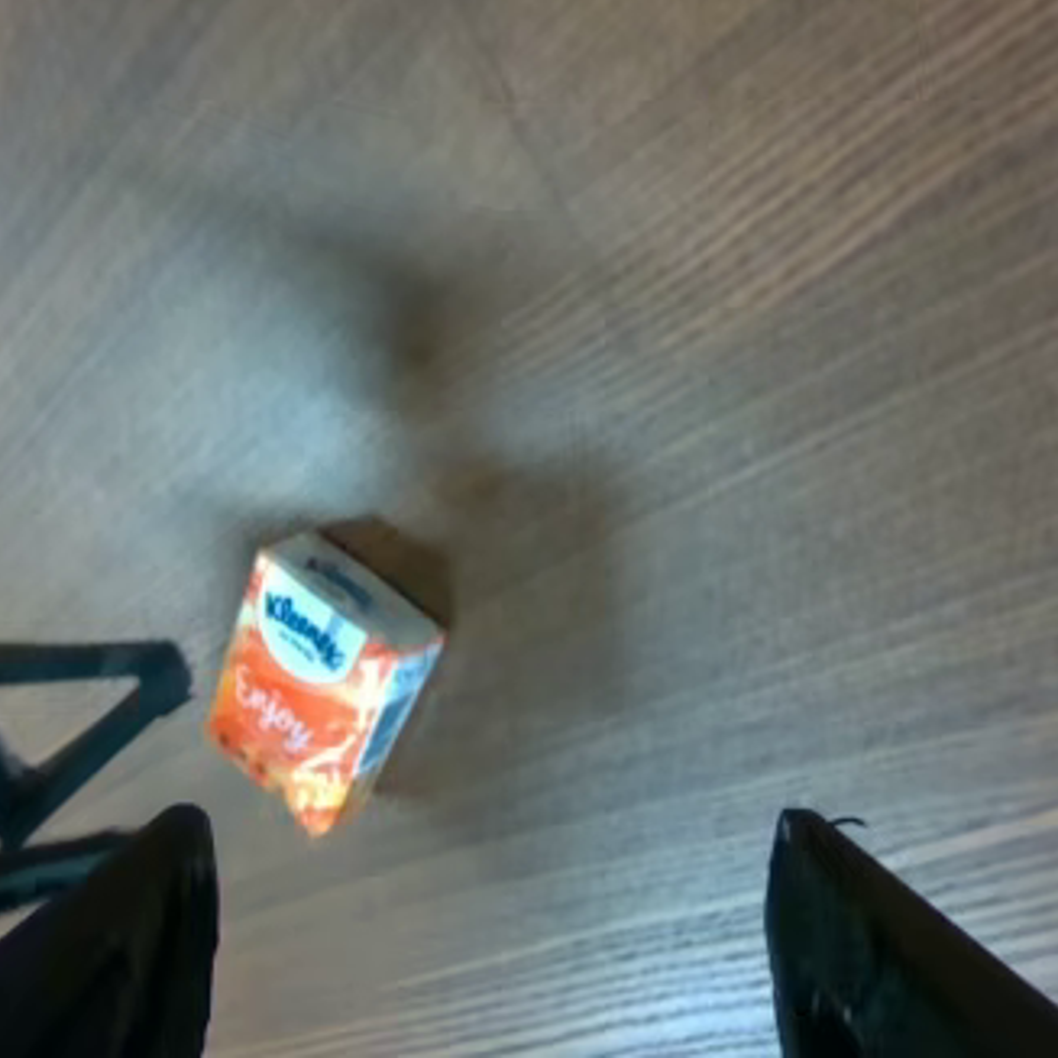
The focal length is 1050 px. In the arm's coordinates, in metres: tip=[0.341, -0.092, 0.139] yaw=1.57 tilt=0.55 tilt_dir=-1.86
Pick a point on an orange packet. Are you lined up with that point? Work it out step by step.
Orange packet: at (331, 651)
Going straight down, the gripper lands at: (863, 472)
Gap right in the image ≈ -0.128 m
Gap up in the image ≈ -0.064 m
Image right, in the arm's axes = (cos(yaw), sin(yaw)) = (cos(1.57), sin(1.57)) = (0.001, 1.000)
Image up, in the arm's axes = (-sin(yaw), cos(yaw)) = (-1.000, 0.001)
Move = gap right * image right + gap up * image up = -0.128 * (0.001, 1.000) + (-0.064) * (-1.000, 0.001) = (0.064, -0.128) m
Goal = tip + move = (0.341, -0.092) + (0.064, -0.128) = (0.405, -0.220) m
Distance to move = sqrt(0.064^2 + (-0.128)^2) = 0.143 m
Lined up (within 0.02 m)? 0.143 >= 0.02, so no
